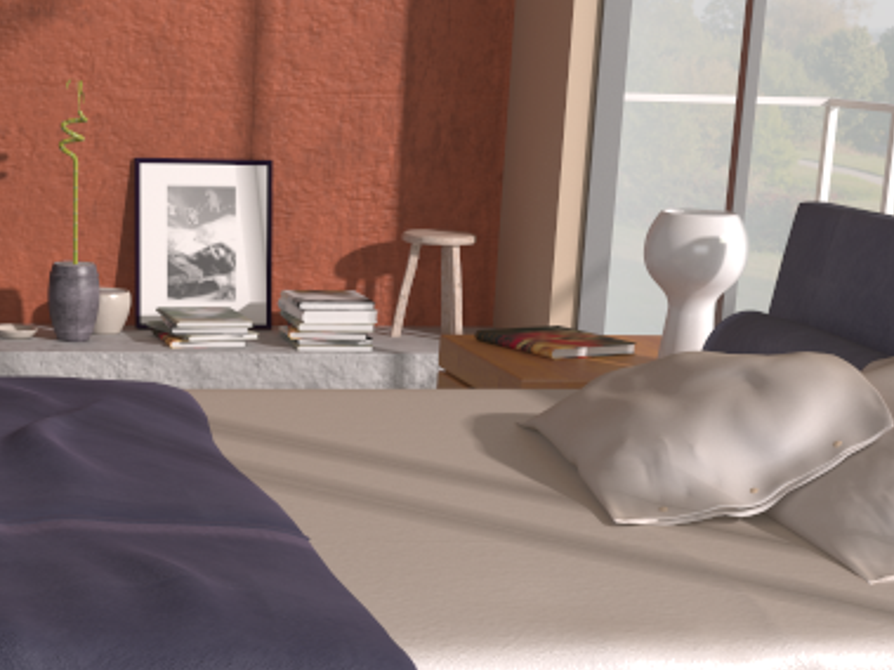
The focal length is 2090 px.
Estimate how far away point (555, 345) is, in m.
4.85
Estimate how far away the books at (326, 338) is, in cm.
676.9
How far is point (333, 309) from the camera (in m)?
6.72
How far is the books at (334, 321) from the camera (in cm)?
675.0
